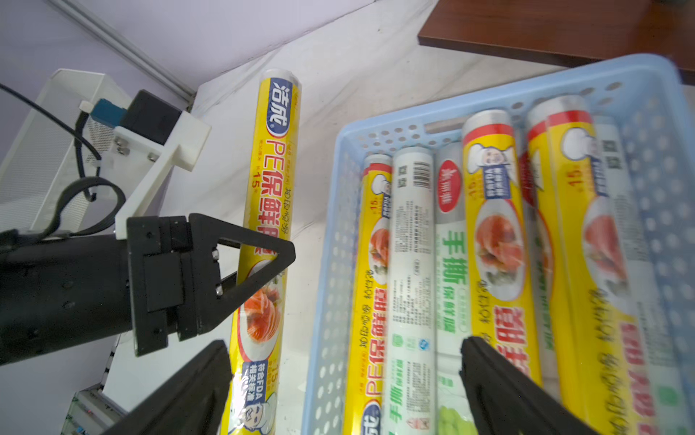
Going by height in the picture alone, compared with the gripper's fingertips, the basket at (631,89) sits higher.
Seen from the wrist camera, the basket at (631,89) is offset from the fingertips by 22 centimeters right.
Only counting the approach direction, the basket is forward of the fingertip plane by 14 centimeters.
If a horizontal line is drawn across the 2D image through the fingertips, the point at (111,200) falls above it.
